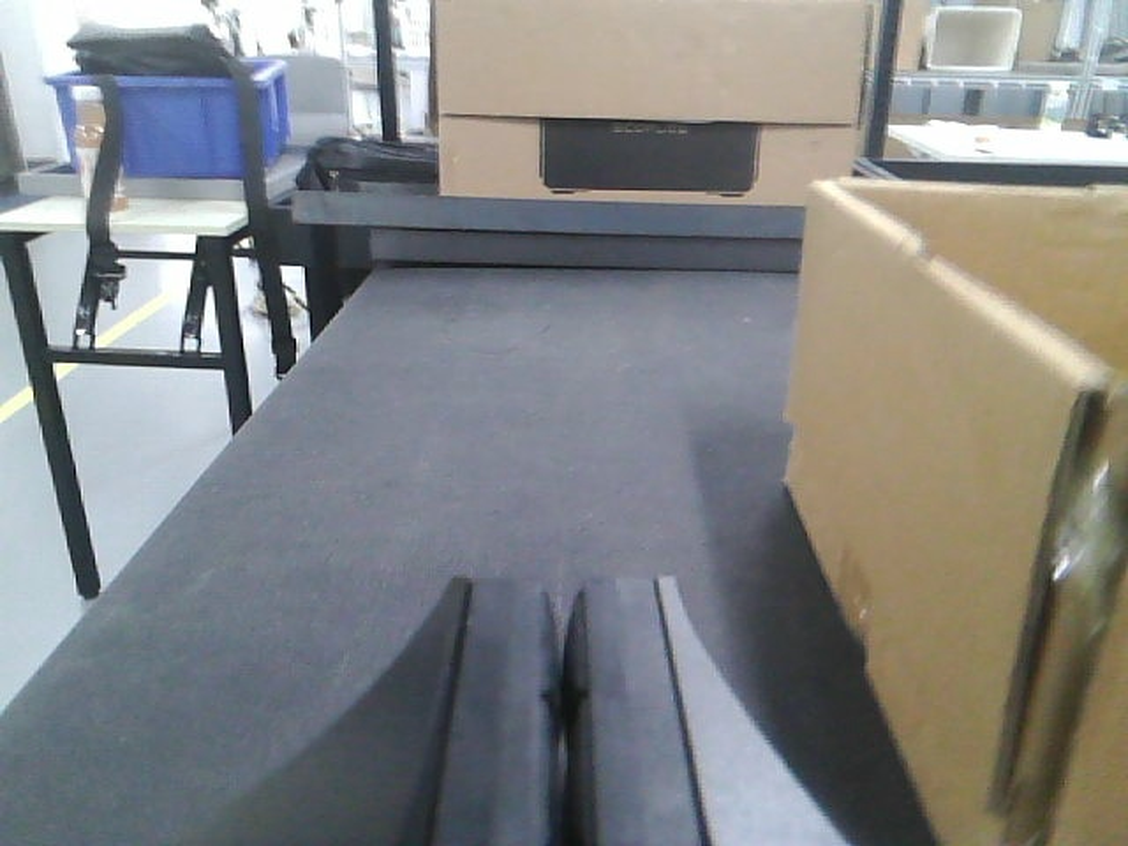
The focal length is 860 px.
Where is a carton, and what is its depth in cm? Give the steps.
Pixel: (656, 71)
Edge pixels: (439, 102), (859, 102)
Span in pixels = 859 - 439 = 420 px
Real span ≈ 46.1 cm
Distance from the camera = focal length · real span / span in pixels = 860 · 46.1 / 420 = 94.4 cm
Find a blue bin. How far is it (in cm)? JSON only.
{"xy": [182, 118], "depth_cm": 145.2}
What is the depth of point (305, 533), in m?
0.511
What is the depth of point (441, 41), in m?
0.932
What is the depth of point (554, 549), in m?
0.492
